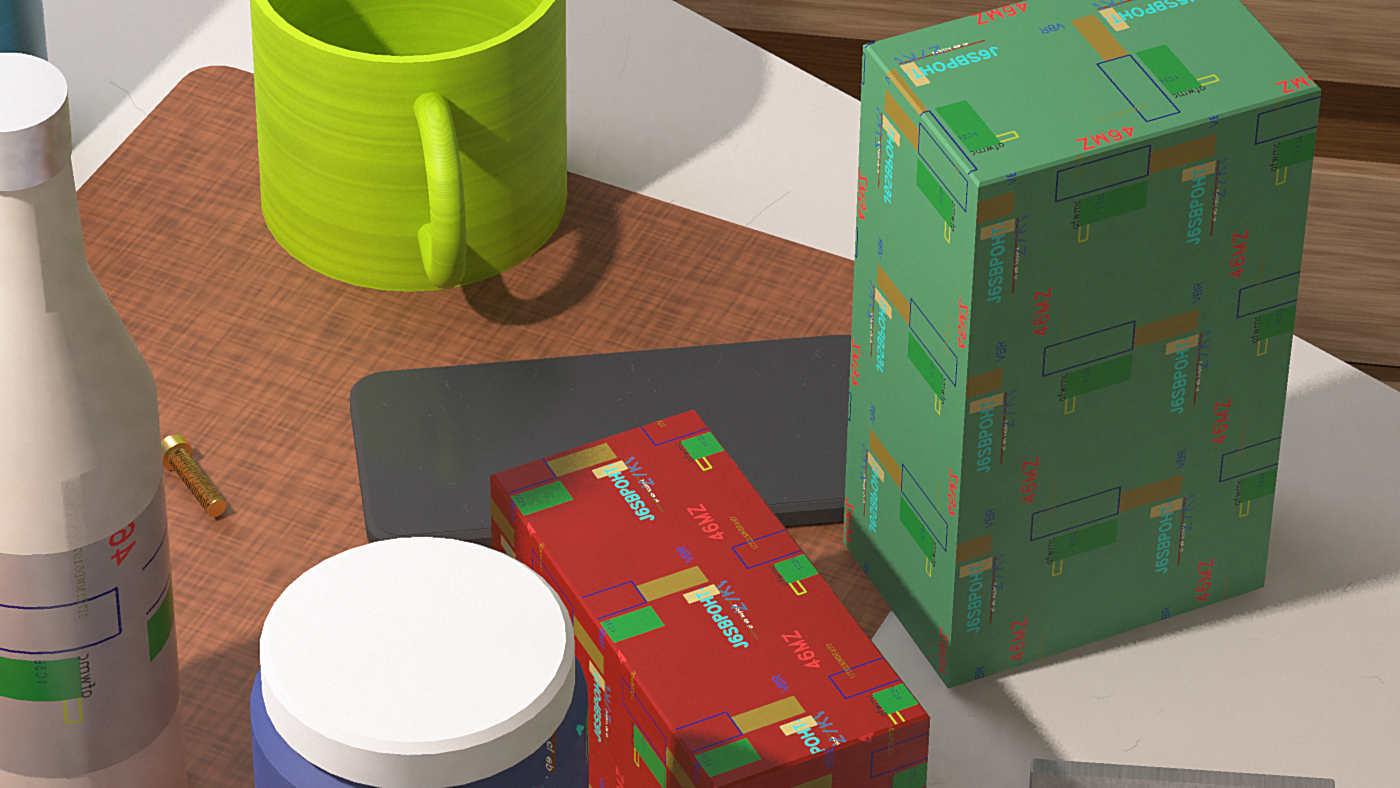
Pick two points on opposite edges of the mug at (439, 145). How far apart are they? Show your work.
Real size ≈ 8.9 cm
Edges: (258, 145), (566, 145)
Size in the image = 566 - 258 = 308 px
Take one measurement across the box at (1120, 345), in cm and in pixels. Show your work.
Real size ≈ 11.5 cm
Edges: (851, 334), (1290, 352)
Size in the image = √((1290 - 851)² + (352 - 334)²) = 439 px
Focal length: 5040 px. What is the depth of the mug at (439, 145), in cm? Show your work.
Distance from the camera = focal length × real size / size in the image = 5040 × 8.9 / 308 = 145.6 cm
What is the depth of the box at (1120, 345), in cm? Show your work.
Distance from the camera = focal length × real size / size in the image = 5040 × 11.5 / 439 = 132.0 cm
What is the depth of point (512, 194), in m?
1.453
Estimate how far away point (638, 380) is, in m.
1.419
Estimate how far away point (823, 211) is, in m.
1.492
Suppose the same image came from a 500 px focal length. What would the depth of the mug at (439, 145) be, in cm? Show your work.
Distance from the camera = focal length × real size / size in the image = 500 × 8.9 / 308 = 14.4 cm
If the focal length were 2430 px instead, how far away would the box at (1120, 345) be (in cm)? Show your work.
Distance from the camera = focal length × real size / size in the image = 2430 × 11.5 / 439 = 63.7 cm
